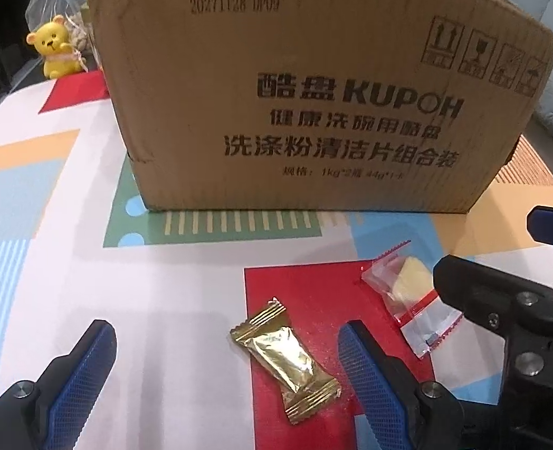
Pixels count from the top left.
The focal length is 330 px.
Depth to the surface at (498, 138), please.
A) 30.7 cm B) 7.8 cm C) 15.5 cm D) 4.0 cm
C
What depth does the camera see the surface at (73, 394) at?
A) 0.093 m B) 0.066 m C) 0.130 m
B
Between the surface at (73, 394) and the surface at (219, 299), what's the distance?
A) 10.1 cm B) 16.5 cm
A
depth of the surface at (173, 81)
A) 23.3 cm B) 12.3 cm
B
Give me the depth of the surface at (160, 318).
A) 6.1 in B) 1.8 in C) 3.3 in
A
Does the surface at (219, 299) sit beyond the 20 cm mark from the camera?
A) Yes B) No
B
